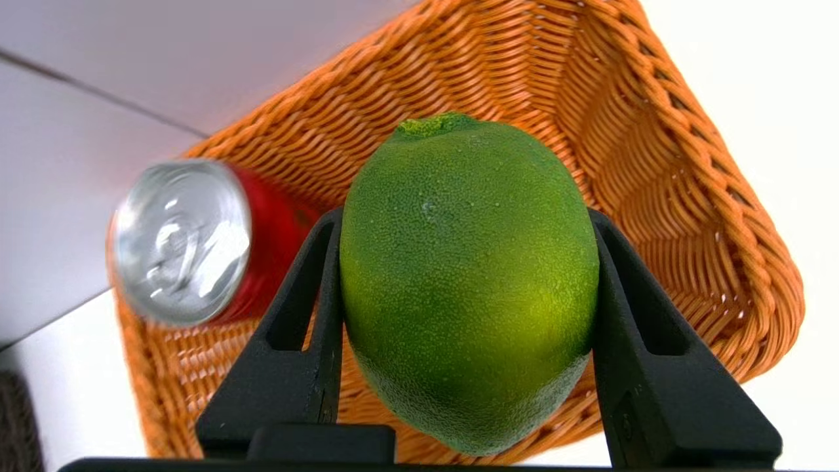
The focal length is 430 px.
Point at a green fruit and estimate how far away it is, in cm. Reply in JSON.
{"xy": [470, 264], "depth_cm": 8.3}
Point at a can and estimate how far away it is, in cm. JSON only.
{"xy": [211, 228], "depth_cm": 12.7}
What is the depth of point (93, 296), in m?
0.371
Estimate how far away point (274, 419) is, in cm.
6.9
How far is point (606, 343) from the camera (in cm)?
9.4
